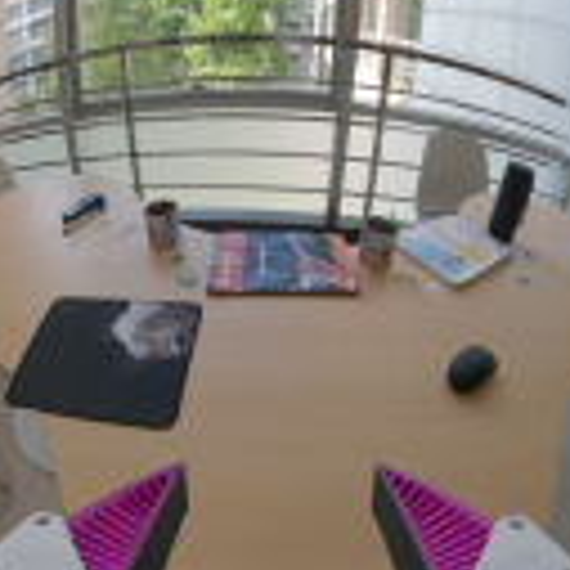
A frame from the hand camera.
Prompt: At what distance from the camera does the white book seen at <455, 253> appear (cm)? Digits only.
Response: 83

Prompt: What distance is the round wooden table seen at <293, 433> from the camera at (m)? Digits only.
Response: 0.48

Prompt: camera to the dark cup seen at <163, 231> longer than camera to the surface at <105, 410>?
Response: yep

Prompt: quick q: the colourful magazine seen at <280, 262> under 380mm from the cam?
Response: nope

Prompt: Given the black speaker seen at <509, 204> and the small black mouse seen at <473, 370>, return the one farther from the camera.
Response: black speaker

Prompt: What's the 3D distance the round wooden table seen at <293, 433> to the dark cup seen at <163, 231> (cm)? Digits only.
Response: 49

